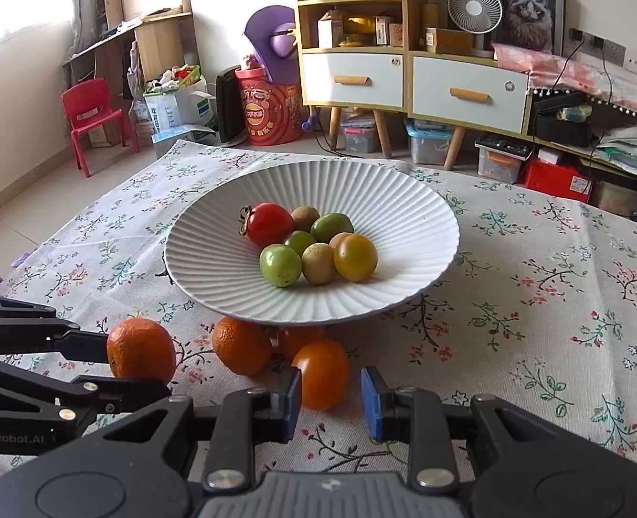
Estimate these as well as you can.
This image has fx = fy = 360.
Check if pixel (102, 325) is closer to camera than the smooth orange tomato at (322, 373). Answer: no
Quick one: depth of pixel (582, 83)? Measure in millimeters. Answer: 729 millimeters
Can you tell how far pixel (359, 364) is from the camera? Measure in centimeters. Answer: 19.9 centimeters
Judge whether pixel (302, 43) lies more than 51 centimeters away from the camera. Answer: yes
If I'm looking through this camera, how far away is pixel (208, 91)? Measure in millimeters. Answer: 1579 millimeters
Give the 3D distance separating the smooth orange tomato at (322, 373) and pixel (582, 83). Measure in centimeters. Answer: 111.6 centimeters
